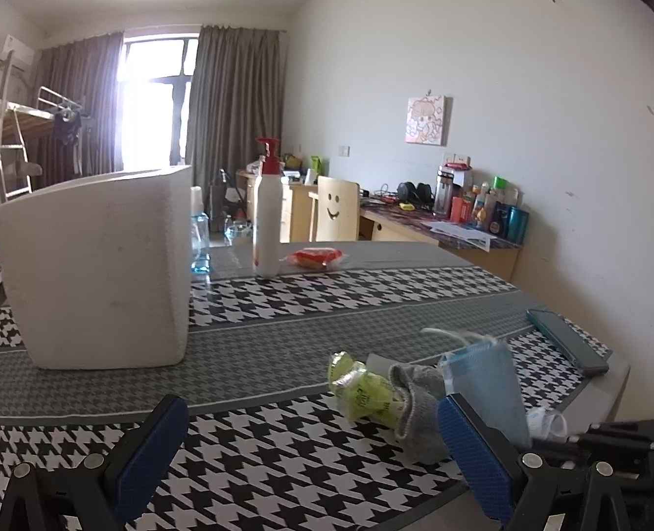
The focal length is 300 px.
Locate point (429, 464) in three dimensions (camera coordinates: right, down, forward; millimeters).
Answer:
(71, 129, 160)

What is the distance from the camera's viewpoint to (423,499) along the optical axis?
136mm

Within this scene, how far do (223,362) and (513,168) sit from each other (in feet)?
4.514

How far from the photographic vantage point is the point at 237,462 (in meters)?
0.152

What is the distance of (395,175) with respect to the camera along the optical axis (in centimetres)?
184.5

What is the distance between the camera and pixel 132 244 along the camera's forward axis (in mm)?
182

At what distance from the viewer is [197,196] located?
15.66 inches

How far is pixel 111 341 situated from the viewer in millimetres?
198

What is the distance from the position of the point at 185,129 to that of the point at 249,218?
1.570 metres

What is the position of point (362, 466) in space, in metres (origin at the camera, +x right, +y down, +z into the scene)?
(0.024, 0.127, 0.161)

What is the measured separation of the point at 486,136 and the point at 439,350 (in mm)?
1339

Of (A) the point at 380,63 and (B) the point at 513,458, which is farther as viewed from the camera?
(A) the point at 380,63

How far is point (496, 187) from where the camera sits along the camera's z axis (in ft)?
3.827

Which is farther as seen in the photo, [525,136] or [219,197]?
[219,197]

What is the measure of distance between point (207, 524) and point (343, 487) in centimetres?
8.4

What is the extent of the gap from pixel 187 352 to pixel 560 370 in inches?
16.84

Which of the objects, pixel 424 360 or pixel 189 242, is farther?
pixel 189 242

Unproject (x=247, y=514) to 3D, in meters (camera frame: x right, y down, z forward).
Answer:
(-0.043, 0.134, 0.119)

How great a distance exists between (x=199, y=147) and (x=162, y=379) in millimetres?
3710

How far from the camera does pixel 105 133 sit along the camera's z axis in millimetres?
2602

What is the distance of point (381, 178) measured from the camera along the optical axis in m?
1.976

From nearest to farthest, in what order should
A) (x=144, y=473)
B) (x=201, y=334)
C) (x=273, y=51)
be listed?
(x=144, y=473) → (x=201, y=334) → (x=273, y=51)

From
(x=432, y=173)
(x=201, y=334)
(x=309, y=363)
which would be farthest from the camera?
(x=432, y=173)
